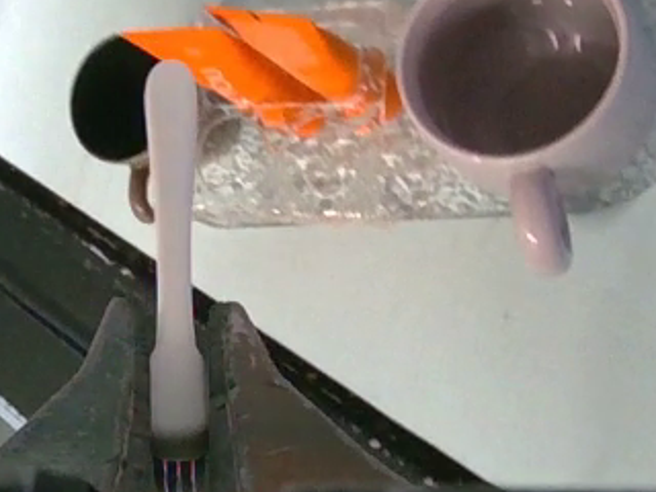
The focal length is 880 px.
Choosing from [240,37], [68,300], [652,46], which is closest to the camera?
[240,37]

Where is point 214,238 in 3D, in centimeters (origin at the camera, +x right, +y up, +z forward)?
(-6.7, 0.4, 51.0)

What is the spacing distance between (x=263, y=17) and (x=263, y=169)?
0.548ft

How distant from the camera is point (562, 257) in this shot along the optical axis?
37.1 cm

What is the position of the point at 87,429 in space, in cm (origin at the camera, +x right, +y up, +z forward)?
(-2.4, -1.8, 8.6)

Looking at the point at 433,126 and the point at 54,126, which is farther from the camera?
the point at 54,126

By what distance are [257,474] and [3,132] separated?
55.1 cm

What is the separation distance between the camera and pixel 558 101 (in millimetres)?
434

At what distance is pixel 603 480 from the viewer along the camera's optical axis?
426mm

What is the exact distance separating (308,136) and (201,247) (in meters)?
0.092

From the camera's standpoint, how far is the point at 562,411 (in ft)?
1.424

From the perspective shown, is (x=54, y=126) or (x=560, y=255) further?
(x=54, y=126)

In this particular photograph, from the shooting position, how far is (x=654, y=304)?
42.3cm

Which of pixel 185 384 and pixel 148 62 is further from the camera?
pixel 148 62

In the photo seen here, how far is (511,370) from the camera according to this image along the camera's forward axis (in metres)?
0.444

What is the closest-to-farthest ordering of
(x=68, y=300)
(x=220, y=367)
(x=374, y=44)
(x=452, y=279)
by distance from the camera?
(x=220, y=367)
(x=374, y=44)
(x=452, y=279)
(x=68, y=300)

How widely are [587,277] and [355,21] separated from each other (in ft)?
0.528

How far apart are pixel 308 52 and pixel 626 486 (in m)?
0.235

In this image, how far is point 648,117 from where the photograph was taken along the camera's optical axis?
404mm

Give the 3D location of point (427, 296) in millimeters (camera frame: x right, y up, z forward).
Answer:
(48, -25, 460)

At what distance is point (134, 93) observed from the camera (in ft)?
1.497

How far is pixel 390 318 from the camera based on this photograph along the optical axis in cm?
46.7

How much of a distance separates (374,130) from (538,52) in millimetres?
88
